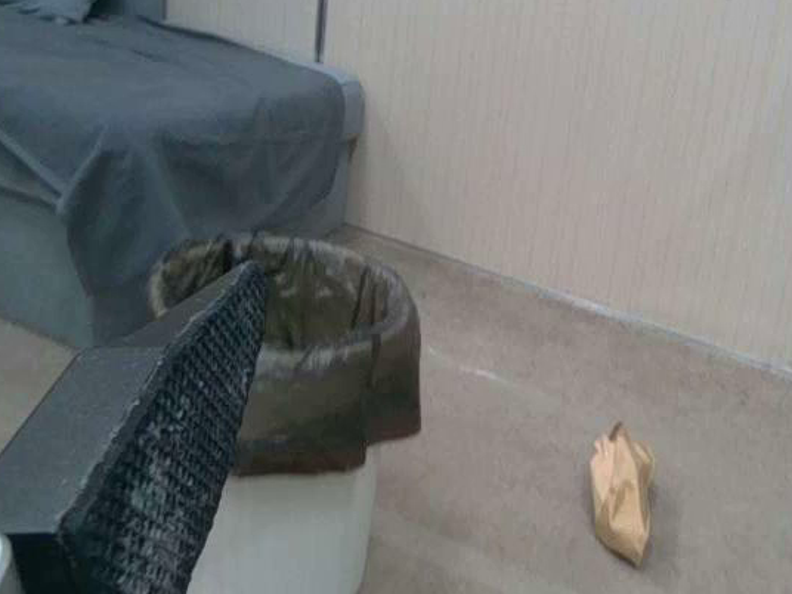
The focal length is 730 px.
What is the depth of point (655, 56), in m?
1.413
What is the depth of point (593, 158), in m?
1.511
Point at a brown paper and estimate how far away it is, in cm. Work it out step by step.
Pixel: (621, 464)
Endpoints: (592, 491), (647, 495)
Span in the image = √((647 − 592)² + (495 − 491)²) = 55 px
Physical span ≈ 7.2 cm
Depth = focal length × physical span / span in the image = 730 × 7.2 / 55 = 95.6 cm
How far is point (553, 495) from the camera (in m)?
0.975
